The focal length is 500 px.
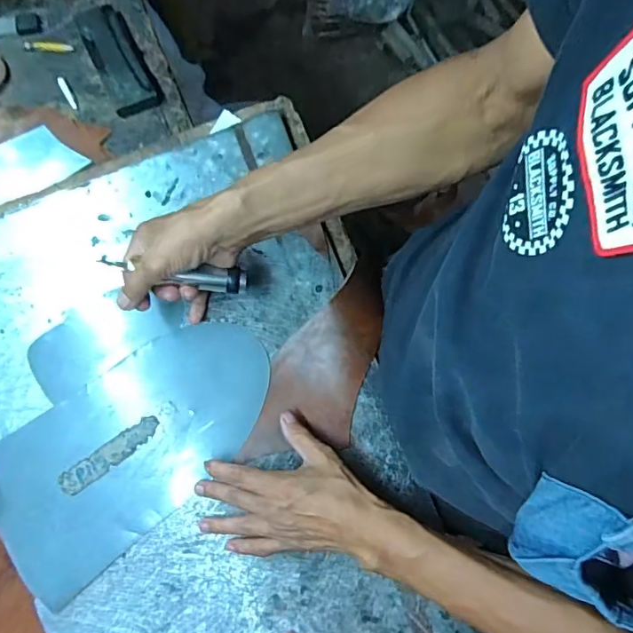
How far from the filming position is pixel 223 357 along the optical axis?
50.2 centimetres

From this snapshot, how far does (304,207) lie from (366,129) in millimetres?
74

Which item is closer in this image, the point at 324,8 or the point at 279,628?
the point at 279,628

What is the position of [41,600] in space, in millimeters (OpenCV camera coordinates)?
(-258, 267, 431)

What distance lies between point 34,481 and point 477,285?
442mm

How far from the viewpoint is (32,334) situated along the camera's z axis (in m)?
0.510

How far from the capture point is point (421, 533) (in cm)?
36.9

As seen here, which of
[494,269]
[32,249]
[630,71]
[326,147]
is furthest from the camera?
[32,249]

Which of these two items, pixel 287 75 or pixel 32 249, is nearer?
pixel 32 249

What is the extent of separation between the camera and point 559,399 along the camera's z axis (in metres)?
0.261

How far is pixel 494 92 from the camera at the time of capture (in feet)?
1.173

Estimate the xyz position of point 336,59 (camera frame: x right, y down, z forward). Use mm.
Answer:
(63, -855, 1787)

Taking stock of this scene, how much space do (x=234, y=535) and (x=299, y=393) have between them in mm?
148

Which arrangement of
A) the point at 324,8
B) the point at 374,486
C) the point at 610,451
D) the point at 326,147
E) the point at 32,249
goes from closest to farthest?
1. the point at 610,451
2. the point at 326,147
3. the point at 374,486
4. the point at 32,249
5. the point at 324,8

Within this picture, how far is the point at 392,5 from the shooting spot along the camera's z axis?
1540 millimetres

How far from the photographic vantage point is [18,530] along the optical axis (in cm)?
45.0

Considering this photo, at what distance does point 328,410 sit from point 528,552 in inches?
9.70

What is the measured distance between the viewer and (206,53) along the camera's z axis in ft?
5.585

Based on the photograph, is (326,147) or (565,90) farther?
(326,147)

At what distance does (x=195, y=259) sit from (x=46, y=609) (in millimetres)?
353

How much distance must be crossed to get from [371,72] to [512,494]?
175.7 centimetres

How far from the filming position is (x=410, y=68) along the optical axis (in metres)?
1.695

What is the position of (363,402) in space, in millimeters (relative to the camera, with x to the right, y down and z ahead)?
(46, 88, 486)
